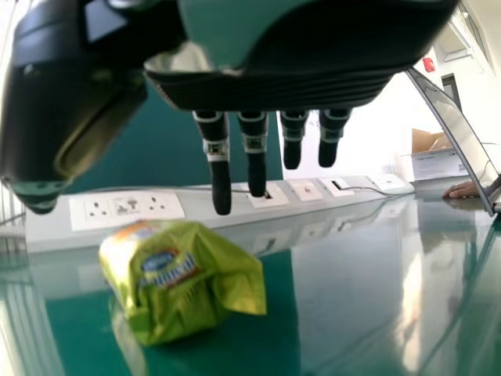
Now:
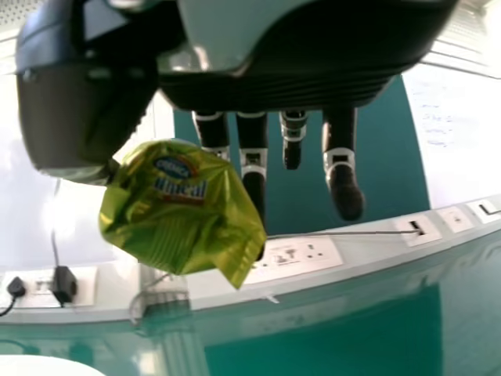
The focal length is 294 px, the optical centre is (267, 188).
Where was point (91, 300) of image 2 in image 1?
out of view
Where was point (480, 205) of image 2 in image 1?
[332, 181]
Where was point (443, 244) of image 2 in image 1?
[290, 210]
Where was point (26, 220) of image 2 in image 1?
out of view
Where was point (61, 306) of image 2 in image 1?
out of view
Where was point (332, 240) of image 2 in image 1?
[176, 195]
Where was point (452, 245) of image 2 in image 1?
[299, 212]
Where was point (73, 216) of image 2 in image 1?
out of view
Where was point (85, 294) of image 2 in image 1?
out of view
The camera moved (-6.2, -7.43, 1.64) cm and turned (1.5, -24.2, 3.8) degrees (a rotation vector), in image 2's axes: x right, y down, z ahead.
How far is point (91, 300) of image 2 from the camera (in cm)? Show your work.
Match in image 1: out of view, so can't triangulate
Depth ≈ 45.0 cm
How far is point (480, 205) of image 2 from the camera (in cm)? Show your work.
Match in image 1: (332, 181)
Lens distortion: too large to triangulate
Depth ≈ 72.8 cm
